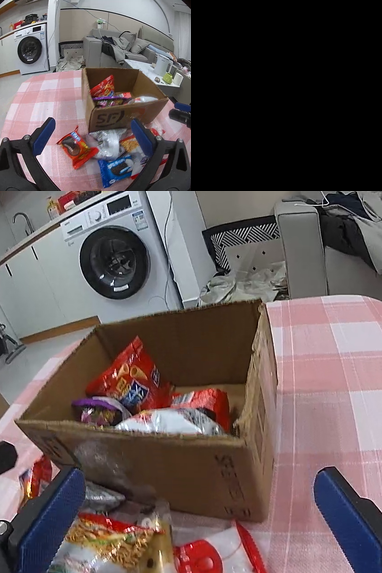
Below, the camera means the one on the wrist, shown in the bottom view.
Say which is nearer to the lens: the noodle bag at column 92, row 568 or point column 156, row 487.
the noodle bag at column 92, row 568
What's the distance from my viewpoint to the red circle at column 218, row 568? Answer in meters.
roughly 0.142 meters
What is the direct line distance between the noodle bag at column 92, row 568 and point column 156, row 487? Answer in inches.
roughly 2.8 inches
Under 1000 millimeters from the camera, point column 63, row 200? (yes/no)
no
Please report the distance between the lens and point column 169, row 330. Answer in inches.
roughly 10.8 inches
